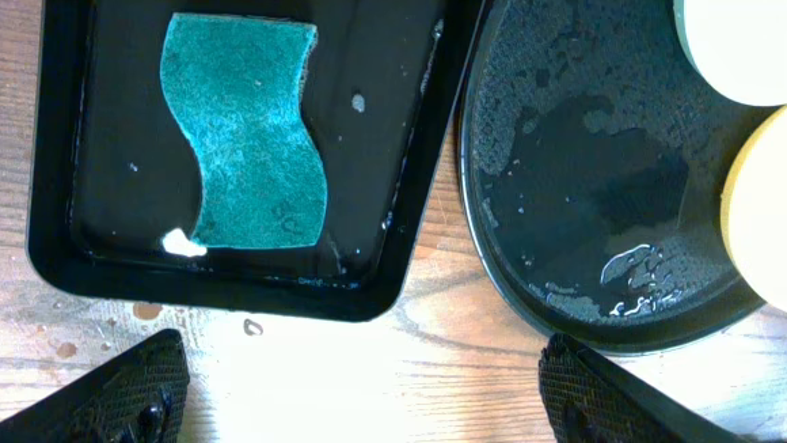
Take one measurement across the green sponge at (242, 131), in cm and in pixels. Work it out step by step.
Actual size ≈ 12.7 cm
Edge pixels: (235, 16), (251, 248)
Size in the image = √((251 - 235)² + (248 - 16)²) = 233 px
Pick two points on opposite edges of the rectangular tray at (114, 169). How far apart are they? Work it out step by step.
Actual size ≈ 19.8 cm
Edge pixels: (37, 110), (443, 138)
Size in the image = √((443 - 37)² + (138 - 110)²) = 407 px
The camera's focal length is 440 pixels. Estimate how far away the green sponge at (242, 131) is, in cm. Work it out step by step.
Depth = focal length × actual size / size in the image = 440 × 12.7 / 233 = 24.0 cm
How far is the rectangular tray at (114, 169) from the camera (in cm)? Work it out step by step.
Depth = focal length × actual size / size in the image = 440 × 19.8 / 407 = 21.4 cm
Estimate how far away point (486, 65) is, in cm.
26.0
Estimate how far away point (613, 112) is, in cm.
29.8
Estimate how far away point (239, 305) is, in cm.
24.2
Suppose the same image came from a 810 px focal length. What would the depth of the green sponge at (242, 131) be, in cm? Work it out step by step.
Depth = focal length × actual size / size in the image = 810 × 12.7 / 233 = 44.2 cm
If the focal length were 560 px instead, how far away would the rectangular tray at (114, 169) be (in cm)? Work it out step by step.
Depth = focal length × actual size / size in the image = 560 × 19.8 / 407 = 27.2 cm
